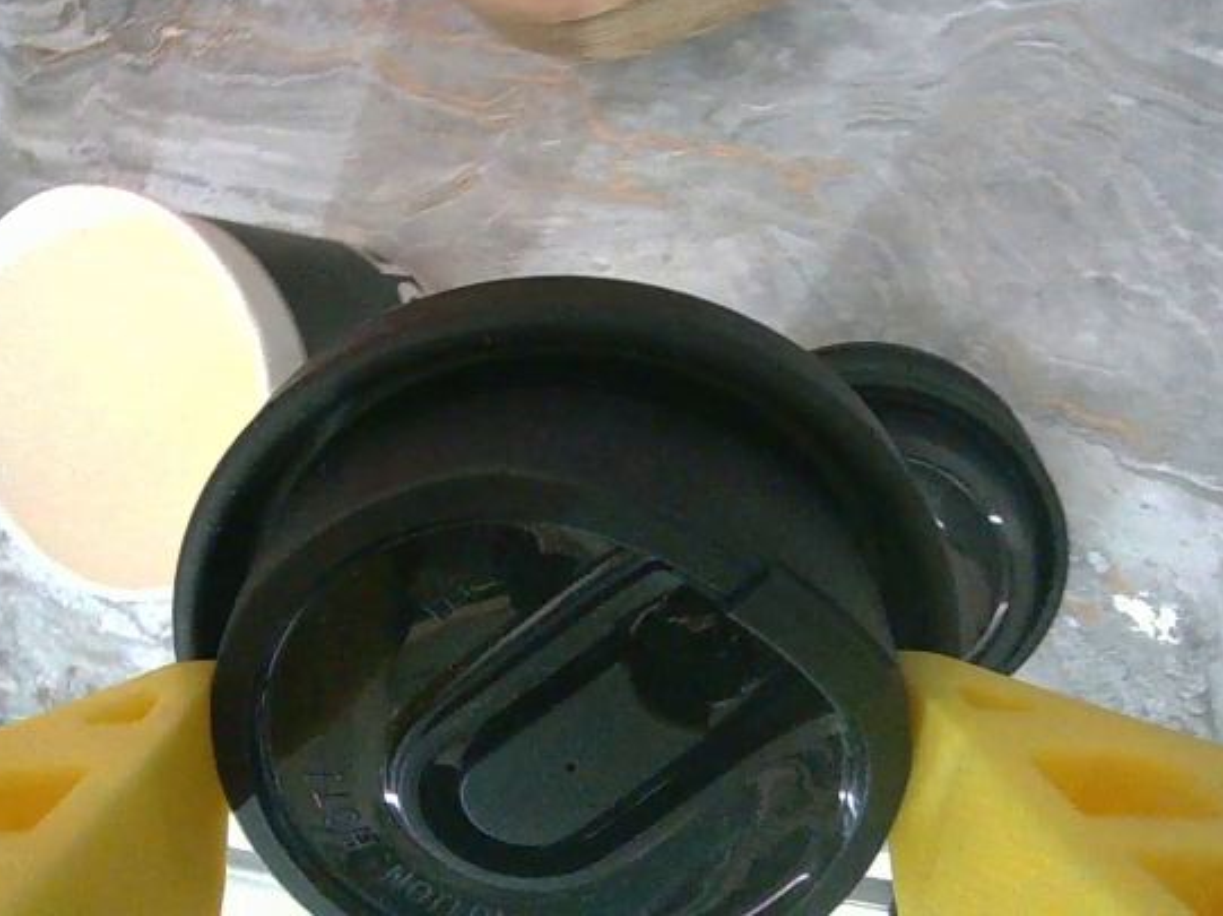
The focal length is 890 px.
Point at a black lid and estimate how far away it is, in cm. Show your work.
Location: (982, 476)
Endpoints: (899, 346), (1042, 636)
Size in pixels = √((1042 - 899)² + (636 - 346)²) = 323 px
Real size ≈ 7.4 cm
Distance from the camera = focal length × real size / size in pixels = 890 × 7.4 / 323 = 20.4 cm
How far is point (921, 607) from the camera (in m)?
0.09
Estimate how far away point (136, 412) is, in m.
0.18
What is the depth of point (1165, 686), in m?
0.22
